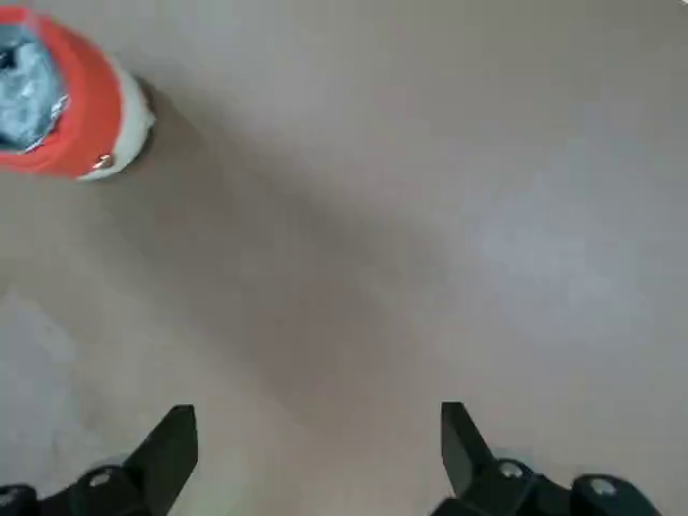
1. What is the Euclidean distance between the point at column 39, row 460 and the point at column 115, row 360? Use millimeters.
249
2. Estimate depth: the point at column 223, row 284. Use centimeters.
60.4
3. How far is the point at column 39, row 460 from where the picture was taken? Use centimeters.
70.9
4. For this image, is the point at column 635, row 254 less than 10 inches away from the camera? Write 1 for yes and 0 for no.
0
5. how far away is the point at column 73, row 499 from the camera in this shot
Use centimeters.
9.2
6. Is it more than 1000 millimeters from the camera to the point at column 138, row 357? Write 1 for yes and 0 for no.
0
